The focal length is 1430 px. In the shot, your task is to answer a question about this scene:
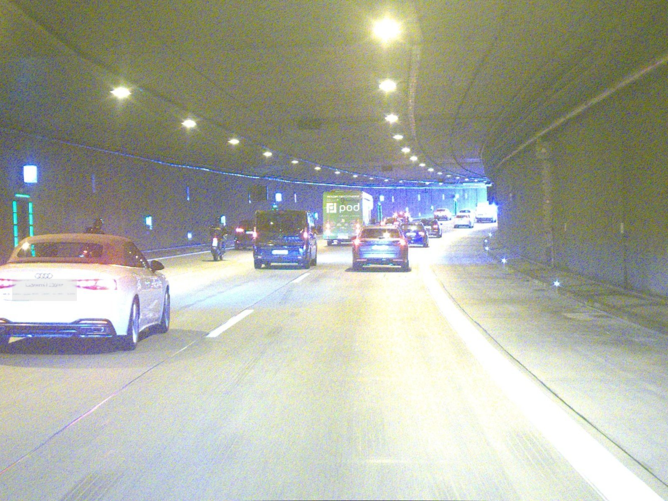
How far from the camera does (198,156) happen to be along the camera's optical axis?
7053 centimetres

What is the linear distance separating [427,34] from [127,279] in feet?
39.7

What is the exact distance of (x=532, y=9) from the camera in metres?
25.8

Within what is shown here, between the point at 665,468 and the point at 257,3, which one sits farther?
the point at 257,3

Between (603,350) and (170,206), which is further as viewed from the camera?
(170,206)

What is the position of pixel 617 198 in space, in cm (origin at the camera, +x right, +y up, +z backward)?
(621, 113, -3125)

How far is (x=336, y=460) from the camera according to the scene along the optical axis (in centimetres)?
932

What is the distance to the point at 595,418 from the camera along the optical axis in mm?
11618

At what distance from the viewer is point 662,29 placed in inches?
945

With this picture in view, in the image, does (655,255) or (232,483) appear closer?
(232,483)

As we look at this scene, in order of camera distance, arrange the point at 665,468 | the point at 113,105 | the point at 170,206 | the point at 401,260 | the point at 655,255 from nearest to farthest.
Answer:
1. the point at 665,468
2. the point at 655,255
3. the point at 113,105
4. the point at 401,260
5. the point at 170,206

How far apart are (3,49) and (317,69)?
25.7 ft

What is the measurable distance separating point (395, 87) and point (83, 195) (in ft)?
59.6

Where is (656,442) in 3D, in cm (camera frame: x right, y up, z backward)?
(233, -138, -1032)

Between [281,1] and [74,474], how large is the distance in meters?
17.1

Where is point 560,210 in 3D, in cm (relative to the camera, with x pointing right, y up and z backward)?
(669, 118, -4212)

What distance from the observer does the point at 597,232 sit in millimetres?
34538

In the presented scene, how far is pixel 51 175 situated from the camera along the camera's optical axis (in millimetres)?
44300

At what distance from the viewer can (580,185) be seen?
124 feet

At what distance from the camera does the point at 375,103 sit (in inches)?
1698

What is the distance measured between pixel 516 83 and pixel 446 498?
3041 cm

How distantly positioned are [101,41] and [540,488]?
20.4 m

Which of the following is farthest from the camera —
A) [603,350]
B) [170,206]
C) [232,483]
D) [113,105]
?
[170,206]
